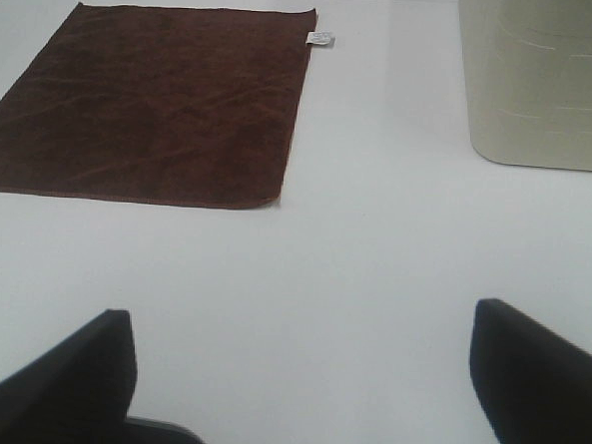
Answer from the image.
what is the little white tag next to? it's next to the right edge of the dark brown towel, near its top corner.
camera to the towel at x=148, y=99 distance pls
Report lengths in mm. about 546 mm
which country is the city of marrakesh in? morocco
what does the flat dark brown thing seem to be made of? it seems to be made of soft, fuzzy fabric.
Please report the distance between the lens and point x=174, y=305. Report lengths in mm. about 396 mm
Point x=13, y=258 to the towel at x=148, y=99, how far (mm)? about 217 mm
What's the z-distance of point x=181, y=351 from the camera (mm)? about 373 mm
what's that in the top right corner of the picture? it's a smooth beige or khaki object with a rounded bottom corner, partly cut off by the edge of the photo.
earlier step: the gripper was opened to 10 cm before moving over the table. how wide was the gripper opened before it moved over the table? 10 cm
